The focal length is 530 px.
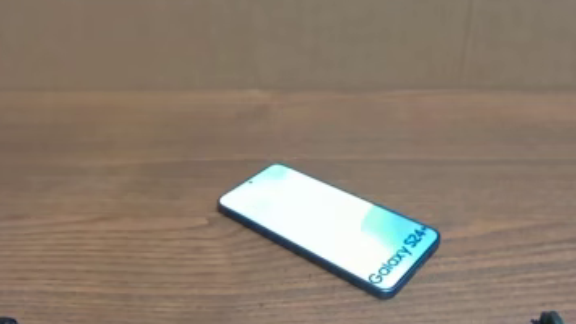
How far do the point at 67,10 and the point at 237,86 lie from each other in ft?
0.683

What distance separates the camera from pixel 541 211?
41.0cm

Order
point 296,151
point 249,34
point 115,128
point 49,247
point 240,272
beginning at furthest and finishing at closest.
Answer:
point 249,34 > point 115,128 > point 296,151 > point 49,247 > point 240,272

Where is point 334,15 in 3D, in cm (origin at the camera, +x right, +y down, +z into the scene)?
(5.0, -16.0, 57.6)

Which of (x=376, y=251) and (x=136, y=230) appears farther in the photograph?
(x=136, y=230)

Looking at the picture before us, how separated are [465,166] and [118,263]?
30.2cm

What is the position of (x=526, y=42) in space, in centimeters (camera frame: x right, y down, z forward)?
(26.5, -13.2, 58.2)

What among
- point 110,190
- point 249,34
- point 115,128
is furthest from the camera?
point 249,34

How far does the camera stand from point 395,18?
0.576 metres

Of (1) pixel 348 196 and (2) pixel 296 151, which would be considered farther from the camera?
(2) pixel 296 151

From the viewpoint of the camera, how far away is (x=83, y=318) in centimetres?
32.4

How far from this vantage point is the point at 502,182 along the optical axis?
447mm

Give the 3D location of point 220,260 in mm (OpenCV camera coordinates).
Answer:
(-47, 69, 369)

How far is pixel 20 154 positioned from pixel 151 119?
0.134 m

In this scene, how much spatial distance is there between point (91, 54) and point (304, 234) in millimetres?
381

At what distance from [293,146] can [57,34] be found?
31.6cm

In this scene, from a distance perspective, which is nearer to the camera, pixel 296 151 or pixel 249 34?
pixel 296 151

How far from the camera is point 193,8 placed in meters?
0.580

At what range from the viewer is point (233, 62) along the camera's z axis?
0.609 m

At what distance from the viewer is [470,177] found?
17.83 inches

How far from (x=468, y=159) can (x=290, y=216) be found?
187mm

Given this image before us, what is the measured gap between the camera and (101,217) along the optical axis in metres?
0.418

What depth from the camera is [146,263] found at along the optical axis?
0.369 meters
